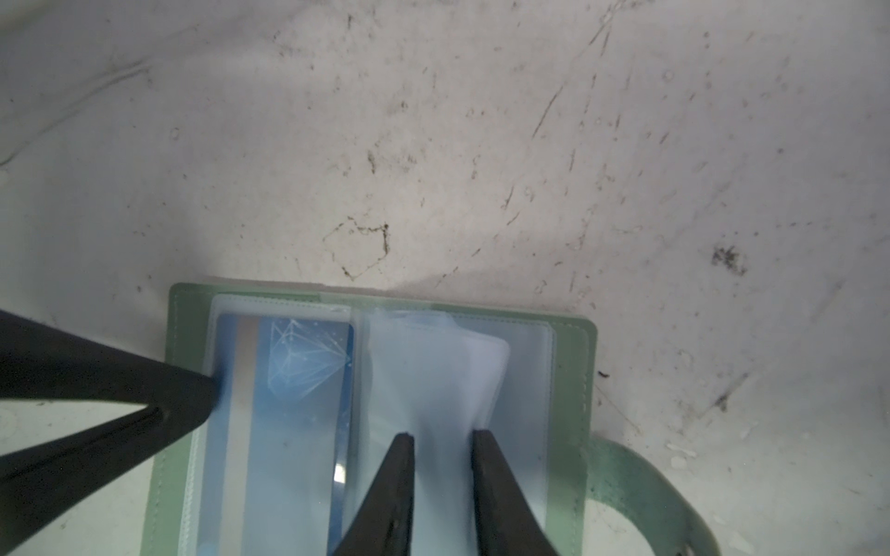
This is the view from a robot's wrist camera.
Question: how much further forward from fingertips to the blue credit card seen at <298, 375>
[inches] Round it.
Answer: 1

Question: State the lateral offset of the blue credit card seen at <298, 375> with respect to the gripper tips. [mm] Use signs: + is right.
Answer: -54

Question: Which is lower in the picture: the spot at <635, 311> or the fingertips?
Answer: the fingertips

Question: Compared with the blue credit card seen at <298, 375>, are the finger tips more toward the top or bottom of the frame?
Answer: bottom

